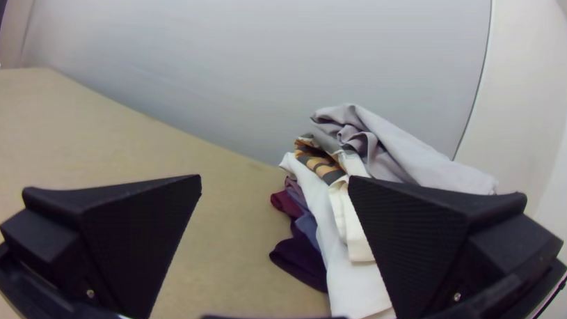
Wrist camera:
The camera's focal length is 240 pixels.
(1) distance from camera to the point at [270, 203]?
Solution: 0.414 metres
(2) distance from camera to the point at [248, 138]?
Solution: 0.621 metres
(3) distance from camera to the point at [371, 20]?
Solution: 0.517 metres
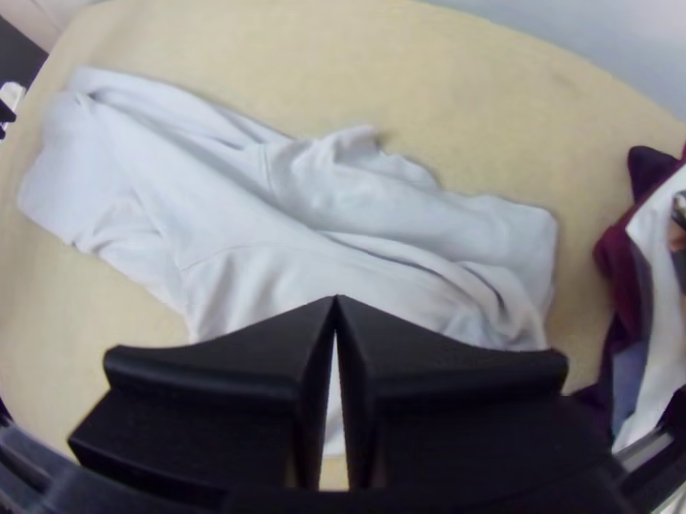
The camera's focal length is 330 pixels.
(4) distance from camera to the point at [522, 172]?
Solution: 0.201 metres
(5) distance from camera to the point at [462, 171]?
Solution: 0.209 metres
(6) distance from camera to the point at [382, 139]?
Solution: 0.222 metres
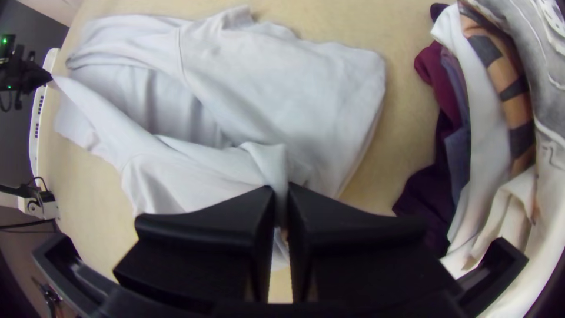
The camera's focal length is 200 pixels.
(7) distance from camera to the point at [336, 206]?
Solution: 0.064 metres
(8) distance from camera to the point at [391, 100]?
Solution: 0.166 metres
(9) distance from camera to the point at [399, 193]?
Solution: 0.158 metres
